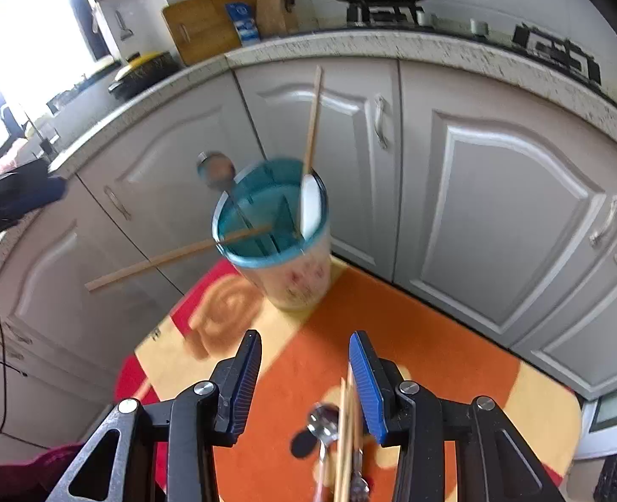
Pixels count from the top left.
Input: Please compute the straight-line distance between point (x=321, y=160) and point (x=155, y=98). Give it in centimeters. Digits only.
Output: 43.4
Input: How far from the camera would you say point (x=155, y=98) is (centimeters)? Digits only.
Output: 43.7
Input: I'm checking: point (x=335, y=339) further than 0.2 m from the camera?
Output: Yep
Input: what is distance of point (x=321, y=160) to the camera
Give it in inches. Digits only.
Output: 25.1
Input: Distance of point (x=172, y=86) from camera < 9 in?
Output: Nope
